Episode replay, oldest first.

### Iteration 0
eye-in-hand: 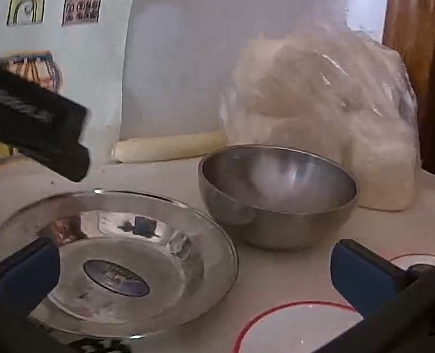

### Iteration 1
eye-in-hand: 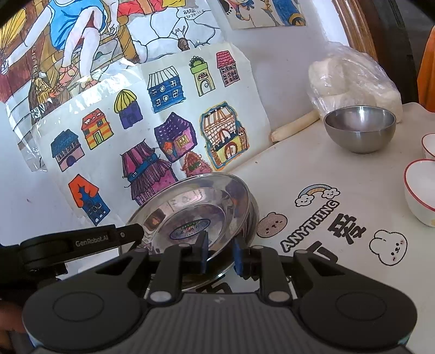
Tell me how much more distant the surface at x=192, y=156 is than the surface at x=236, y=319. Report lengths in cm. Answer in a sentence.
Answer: The surface at x=192, y=156 is farther from the camera than the surface at x=236, y=319 by 27.3 cm.
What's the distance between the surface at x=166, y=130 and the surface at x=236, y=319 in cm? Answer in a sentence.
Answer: Measured in 3D, the distance from the surface at x=166, y=130 to the surface at x=236, y=319 is 27.9 cm.
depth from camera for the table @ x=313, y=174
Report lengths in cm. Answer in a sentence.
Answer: From where the picture was taken, the table @ x=313, y=174 is about 26.5 cm away.
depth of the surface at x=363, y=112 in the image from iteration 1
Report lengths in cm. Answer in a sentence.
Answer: Along the camera's viewing axis, the surface at x=363, y=112 in the image from iteration 1 is 26.6 cm out.
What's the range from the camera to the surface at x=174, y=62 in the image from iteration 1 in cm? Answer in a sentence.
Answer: The image puts the surface at x=174, y=62 in the image from iteration 1 at a depth of 25.9 cm.
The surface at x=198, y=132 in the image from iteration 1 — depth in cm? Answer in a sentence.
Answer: The camera depth at the surface at x=198, y=132 in the image from iteration 1 is 31.4 cm.
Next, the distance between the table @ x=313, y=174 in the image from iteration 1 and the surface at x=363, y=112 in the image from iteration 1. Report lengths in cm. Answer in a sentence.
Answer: From the table @ x=313, y=174 in the image from iteration 1 to the surface at x=363, y=112 in the image from iteration 1 it is 16.2 cm.
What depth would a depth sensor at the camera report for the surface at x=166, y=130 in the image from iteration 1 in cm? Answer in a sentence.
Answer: In camera coordinates, the surface at x=166, y=130 in the image from iteration 1 has a depth of 28.3 cm.
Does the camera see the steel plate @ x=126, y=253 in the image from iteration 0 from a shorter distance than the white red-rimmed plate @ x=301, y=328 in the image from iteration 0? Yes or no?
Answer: No
